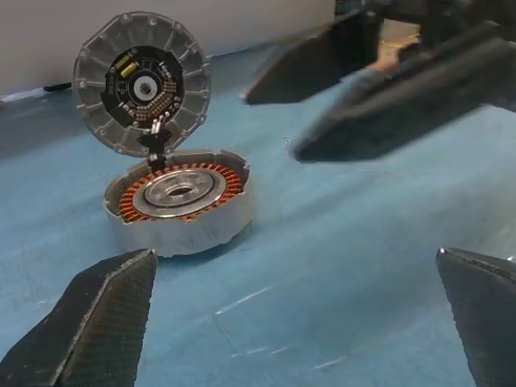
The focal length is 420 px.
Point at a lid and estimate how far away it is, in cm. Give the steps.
Location: (141, 80)
Endpoints: (97, 31), (186, 136)
Span in the image = √((186 − 97)² + (136 − 31)²) = 138 px
Actual span ≈ 7.8 cm
Depth = focal length × actual span ÷ span in the image = 420 × 7.8 ÷ 138 = 23.7 cm
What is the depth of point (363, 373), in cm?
16.5
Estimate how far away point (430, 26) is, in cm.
15.6
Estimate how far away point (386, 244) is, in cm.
22.8
